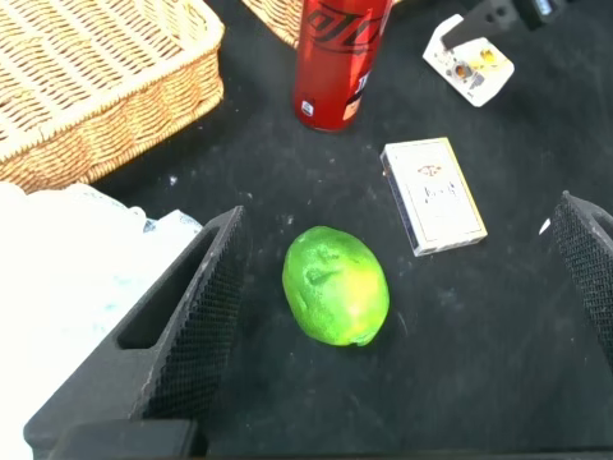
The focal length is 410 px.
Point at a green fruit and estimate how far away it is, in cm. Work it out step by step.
Position in the image: (336, 285)
Endpoints: (335, 229), (335, 345)
Apparent span = 345 - 229 = 116 px
True span ≈ 7.3 cm
Depth = focal length · true span / apparent span = 410 · 7.3 / 116 = 25.8 cm
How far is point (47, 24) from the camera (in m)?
0.32
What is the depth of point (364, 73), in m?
0.31
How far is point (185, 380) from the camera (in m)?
0.08
